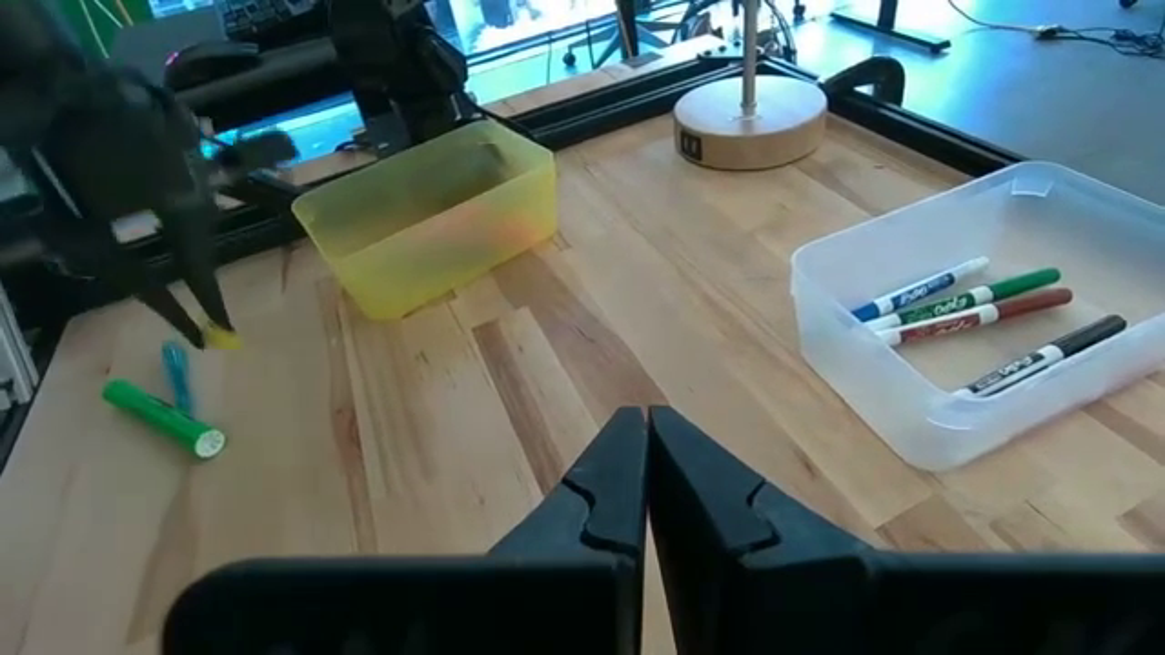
For the blue marker at (883, 306) versus the yellow bin at (397, 201) in the camera frame, the vertical direction is down.
In the image, the green marker at (1016, 284) is, relative to the yellow bin at (397, 201), on the right.
Carrying the yellow bin at (397, 201) to the blue marker at (883, 306) means a horizontal move to the right in the frame.
